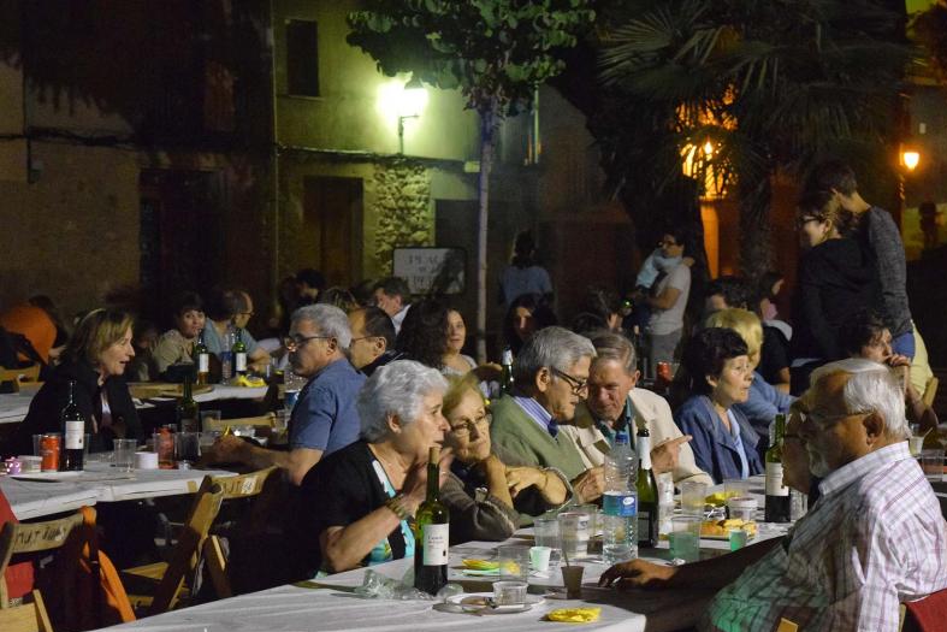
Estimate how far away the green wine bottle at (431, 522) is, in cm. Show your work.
Opposite edges: (433, 449), (430, 595)
Real size ~ 39.1 cm
Size in the image = sqrt((433 - 430)**2 + (595 - 449)**2) = 146 px
Focal length ~ 1680 px
Distance = focal length * real size / size in the image = 1680 * 39.1 / 146 = 449.9 cm
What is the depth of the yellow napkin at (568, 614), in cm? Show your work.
Opposite edges: (544, 615), (600, 615)
Real size ~ 14.4 cm
Size in the image = 600 - 544 = 56 px
Distance = focal length * real size / size in the image = 1680 * 14.4 / 56 = 432.0 cm
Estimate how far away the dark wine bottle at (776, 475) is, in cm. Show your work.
Opposite edges: (777, 414), (777, 523)
Real size ~ 38.2 cm
Size in the image = 523 - 414 = 109 px
Distance = focal length * real size / size in the image = 1680 * 38.2 / 109 = 588.8 cm
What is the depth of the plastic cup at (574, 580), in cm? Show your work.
Opposite edges: (572, 564), (572, 599)
Real size ~ 9.3 cm
Size in the image = 599 - 564 = 35 px
Distance = focal length * real size / size in the image = 1680 * 9.3 / 35 = 446.4 cm
